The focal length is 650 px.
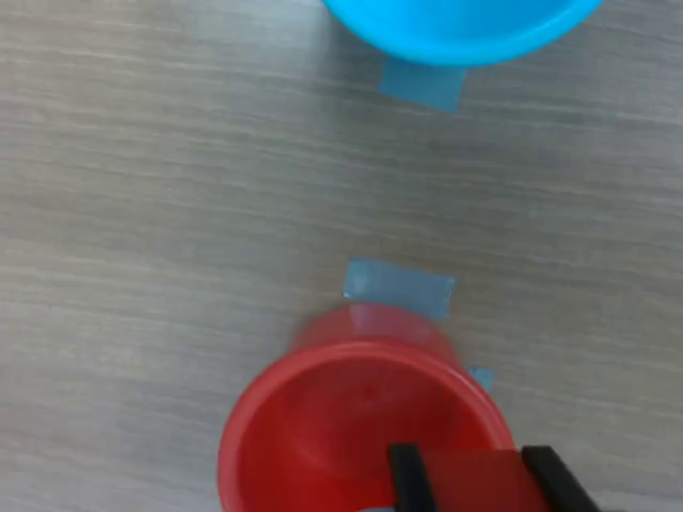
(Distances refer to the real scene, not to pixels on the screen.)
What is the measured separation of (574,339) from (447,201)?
0.08 metres

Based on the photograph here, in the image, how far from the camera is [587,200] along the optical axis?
10.10 inches

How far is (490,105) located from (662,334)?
11.6cm

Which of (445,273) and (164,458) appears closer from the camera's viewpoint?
(445,273)

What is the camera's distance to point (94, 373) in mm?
286

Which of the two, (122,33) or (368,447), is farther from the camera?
(368,447)

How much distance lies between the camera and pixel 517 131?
0.830 ft

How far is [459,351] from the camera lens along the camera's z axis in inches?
10.75

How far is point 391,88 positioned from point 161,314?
13.4 cm

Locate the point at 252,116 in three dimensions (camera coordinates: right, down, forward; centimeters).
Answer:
(-3.5, -5.6, 25.9)

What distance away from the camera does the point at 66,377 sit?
0.943 ft

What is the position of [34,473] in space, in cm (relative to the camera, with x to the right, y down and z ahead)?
(-13.8, 9.7, 29.9)

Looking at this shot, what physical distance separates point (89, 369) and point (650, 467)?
24.3 centimetres

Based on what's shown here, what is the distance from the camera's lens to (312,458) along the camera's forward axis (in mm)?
278

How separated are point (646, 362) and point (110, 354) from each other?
0.736 feet

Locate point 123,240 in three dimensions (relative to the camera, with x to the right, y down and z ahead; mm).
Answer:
(-90, -7, 273)

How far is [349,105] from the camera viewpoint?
255 millimetres

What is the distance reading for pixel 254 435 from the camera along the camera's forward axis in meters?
0.23

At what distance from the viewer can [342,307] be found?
0.868 feet

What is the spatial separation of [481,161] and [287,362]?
4.56 inches

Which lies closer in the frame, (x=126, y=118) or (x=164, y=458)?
(x=126, y=118)
